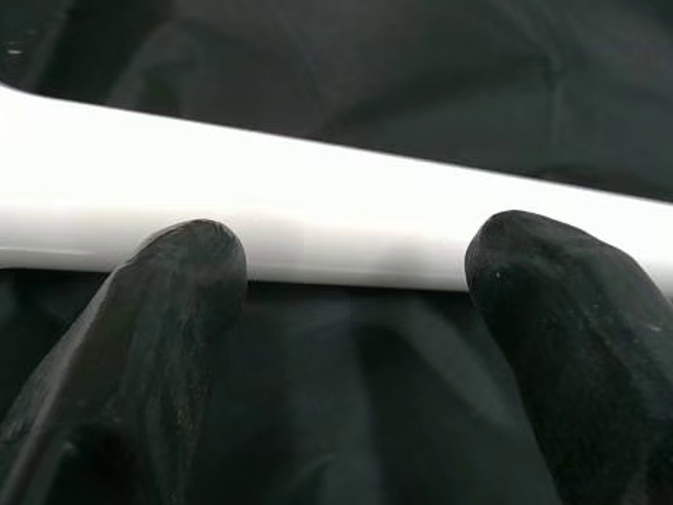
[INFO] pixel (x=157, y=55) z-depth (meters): 0.204
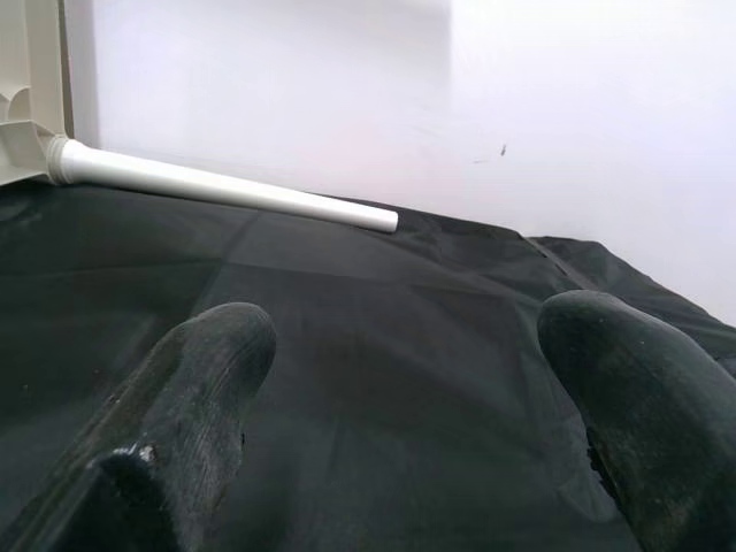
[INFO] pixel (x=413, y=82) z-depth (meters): 0.570
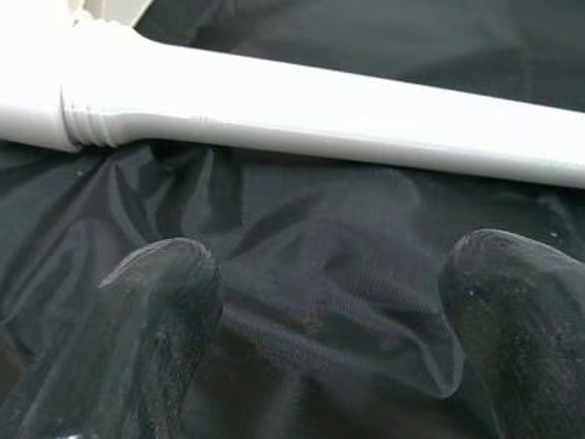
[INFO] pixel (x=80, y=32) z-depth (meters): 0.227
